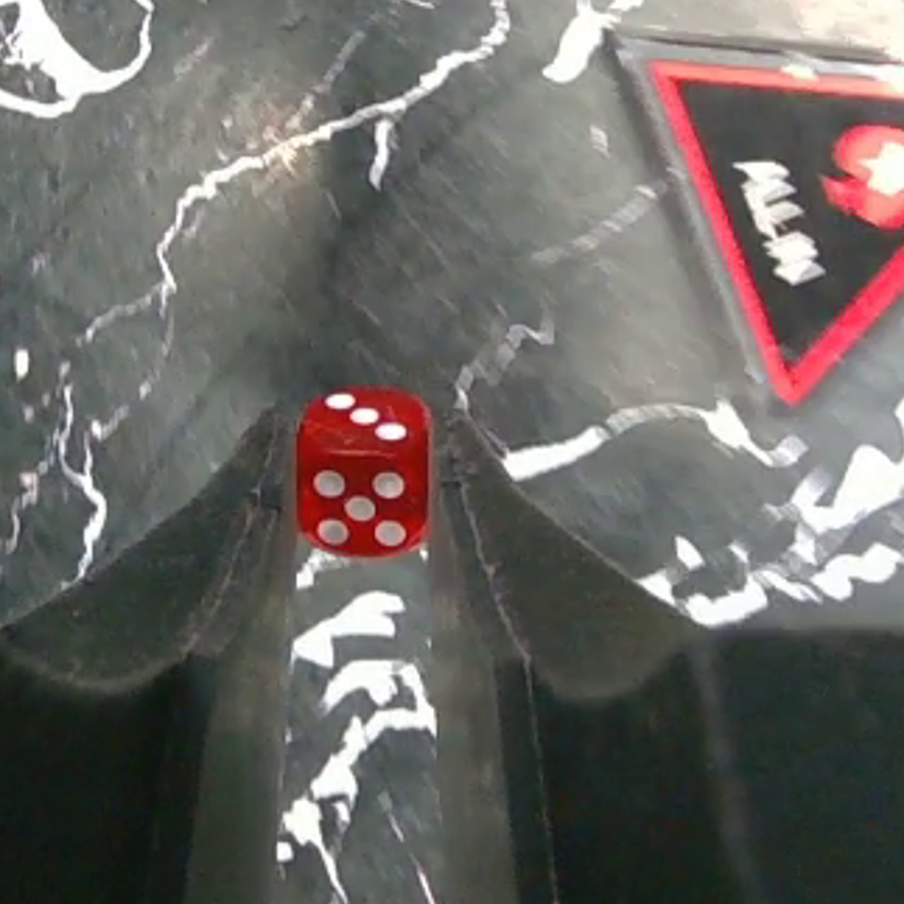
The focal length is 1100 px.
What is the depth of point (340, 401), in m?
0.153
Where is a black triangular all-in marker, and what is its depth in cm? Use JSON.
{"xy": [832, 169], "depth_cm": 16.2}
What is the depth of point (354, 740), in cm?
21.3
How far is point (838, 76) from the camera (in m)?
0.159
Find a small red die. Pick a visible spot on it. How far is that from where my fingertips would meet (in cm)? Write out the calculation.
Where the fingertips would meet: pixel (365, 440), depth ≈ 14.9 cm
Small red die: pixel (365, 435), depth ≈ 14.6 cm
Ahead = object depth - fingertip depth = 14.6 - 14.9 = -0.3 cm
Right of the fingertips ≈ 0.0 cm
Down from the fingertips ≈ -0.1 cm
Total distance = sqrt(ahead^2 + right^2 + down^2) = sqrt((-0.3)^2 + 0.0^2 + (-0.1)^2) = 0.3 cm
